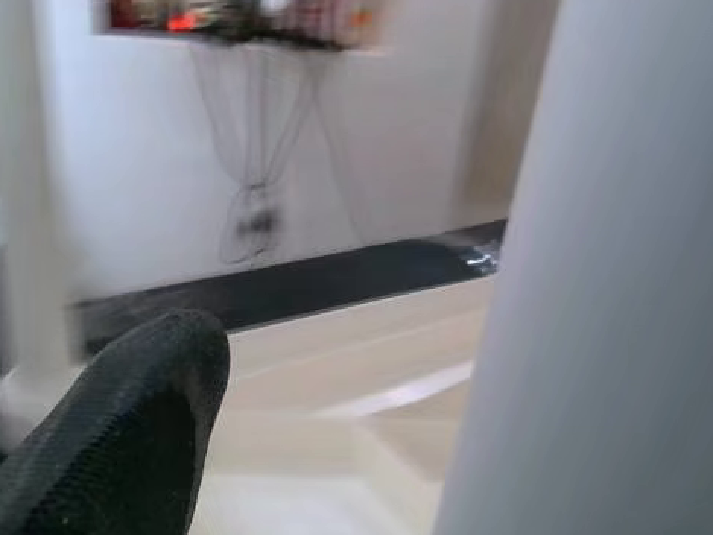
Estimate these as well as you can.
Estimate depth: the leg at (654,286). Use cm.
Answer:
5.5 cm.
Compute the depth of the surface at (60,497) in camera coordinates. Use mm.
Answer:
60 mm.
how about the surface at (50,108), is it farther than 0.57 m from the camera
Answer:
No.
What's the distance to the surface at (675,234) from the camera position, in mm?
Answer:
56 mm.
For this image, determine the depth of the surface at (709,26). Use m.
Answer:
0.071 m.
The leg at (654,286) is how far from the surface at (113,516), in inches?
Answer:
2.3 in.
